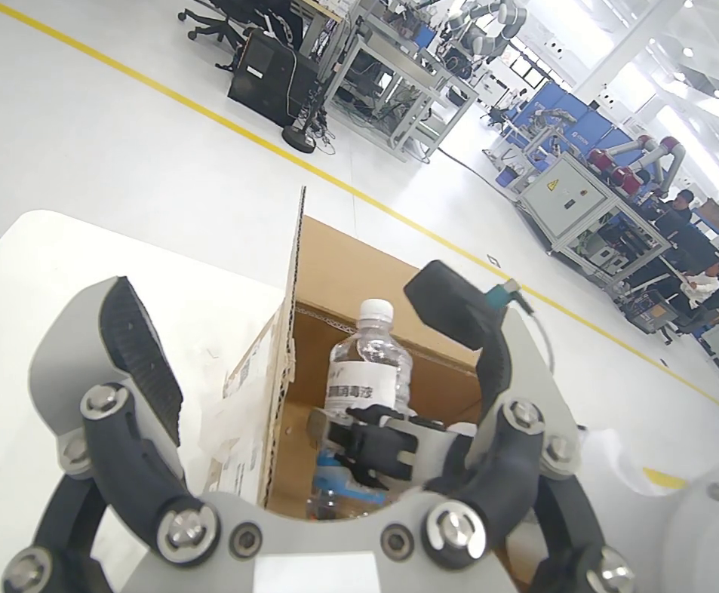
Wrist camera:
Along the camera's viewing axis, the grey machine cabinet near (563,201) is 14.6 ft out.
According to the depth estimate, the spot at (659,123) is 20.6 ft from the camera.
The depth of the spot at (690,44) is 18.9 ft.
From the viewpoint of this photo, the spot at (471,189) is 14.2 ft away.
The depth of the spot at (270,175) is 6.6 ft.
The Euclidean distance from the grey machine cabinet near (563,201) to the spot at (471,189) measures 3.8 ft.
